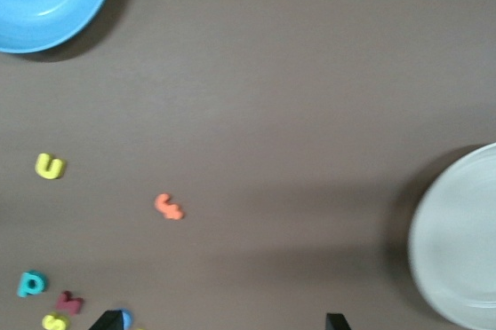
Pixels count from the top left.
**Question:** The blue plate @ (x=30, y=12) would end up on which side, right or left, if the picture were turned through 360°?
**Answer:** Left.

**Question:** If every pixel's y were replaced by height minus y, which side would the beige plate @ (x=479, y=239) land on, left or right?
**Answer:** Right.

